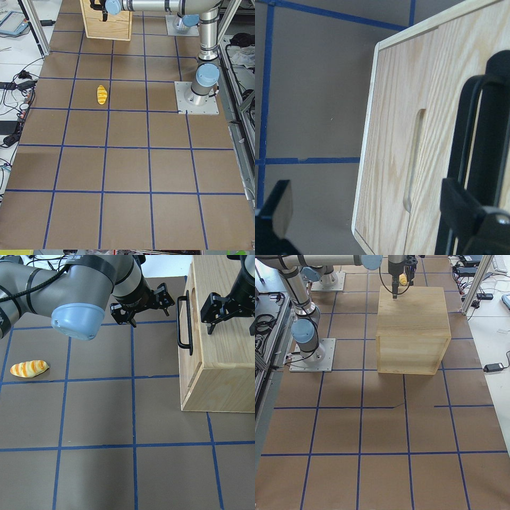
Measured at the fingertips, my distance to the black bar handle near [498, 133] is 0.103 m.
